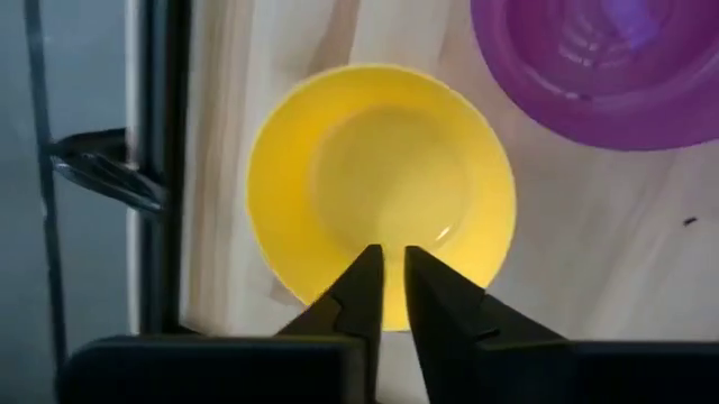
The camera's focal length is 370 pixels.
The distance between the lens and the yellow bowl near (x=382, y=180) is 20.2 cm.
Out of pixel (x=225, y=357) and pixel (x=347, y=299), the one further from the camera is pixel (x=347, y=299).
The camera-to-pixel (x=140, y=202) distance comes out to 22.2 cm.
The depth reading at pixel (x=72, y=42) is 26.2 cm.
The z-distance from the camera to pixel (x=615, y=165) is 17.1 cm.
